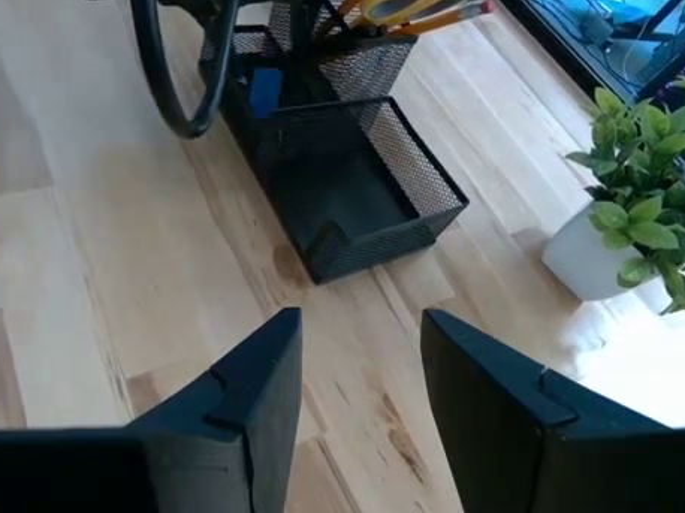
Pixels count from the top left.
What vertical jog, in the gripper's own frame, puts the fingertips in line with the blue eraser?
Up: 4.0cm
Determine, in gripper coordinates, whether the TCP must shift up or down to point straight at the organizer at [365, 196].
Down
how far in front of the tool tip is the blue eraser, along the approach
28.2cm
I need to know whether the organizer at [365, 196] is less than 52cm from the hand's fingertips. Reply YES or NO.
YES
